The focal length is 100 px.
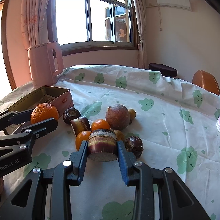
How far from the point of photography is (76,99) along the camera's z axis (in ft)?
0.991

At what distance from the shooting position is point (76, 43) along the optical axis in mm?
1135

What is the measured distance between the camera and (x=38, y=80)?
38.8 centimetres

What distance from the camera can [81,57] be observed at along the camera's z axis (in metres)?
1.242

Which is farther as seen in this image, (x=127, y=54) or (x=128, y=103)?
(x=127, y=54)

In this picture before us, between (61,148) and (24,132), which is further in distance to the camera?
(61,148)

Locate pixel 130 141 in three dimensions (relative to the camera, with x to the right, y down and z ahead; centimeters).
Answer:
(3.0, 4.5, 14.3)

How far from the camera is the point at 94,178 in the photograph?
0.122m

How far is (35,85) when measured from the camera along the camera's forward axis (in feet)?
1.309

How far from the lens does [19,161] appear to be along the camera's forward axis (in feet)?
0.186

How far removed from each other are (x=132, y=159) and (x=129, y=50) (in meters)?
2.193

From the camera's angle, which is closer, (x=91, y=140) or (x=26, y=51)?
(x=91, y=140)

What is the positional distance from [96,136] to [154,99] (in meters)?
0.259

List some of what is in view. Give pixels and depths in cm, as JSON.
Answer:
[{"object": "orange", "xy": [43, 112], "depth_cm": 12.3}, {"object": "round passion fruit", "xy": [117, 116], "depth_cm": 17.6}]

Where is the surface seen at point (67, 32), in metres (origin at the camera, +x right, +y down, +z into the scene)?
(-0.518, -1.028, 0.998)

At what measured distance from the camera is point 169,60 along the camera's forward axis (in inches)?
73.96

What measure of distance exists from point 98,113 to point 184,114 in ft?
0.793

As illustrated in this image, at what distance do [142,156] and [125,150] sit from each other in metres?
0.079
